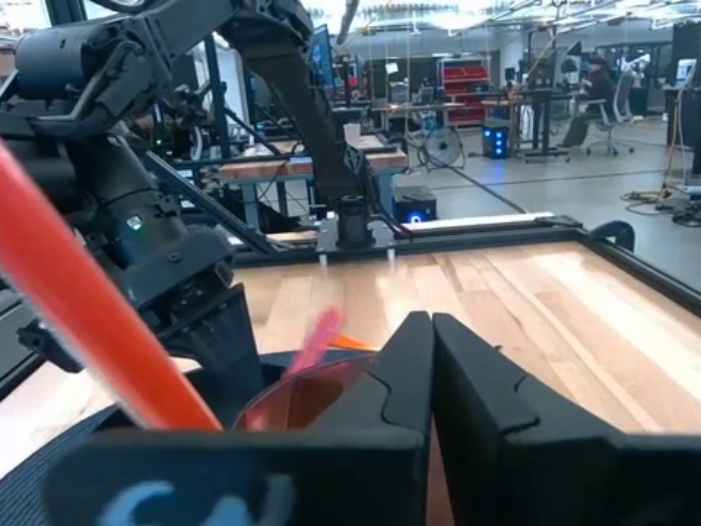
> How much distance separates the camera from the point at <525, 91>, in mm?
4600
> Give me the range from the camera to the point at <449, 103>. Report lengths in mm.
4629
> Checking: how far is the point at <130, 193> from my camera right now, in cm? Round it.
31
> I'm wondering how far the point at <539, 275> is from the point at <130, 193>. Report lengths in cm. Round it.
52
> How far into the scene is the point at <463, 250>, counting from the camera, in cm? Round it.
75
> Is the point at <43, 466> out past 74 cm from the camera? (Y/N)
N
